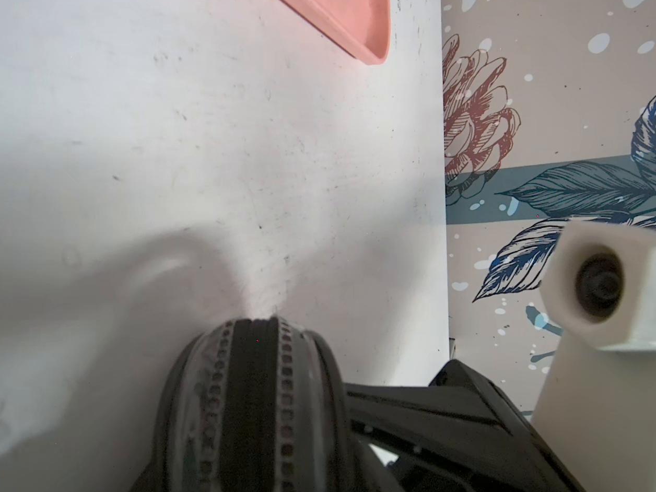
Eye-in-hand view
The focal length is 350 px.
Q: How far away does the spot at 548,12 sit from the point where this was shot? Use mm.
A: about 619 millimeters
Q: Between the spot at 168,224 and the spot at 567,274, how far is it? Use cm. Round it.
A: about 13 centimeters
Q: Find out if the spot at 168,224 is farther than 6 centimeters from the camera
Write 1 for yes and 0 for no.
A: 1
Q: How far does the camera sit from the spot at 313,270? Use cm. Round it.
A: about 17 centimeters
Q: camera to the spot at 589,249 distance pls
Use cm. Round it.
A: about 13 centimeters
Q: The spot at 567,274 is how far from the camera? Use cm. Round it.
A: about 14 centimeters
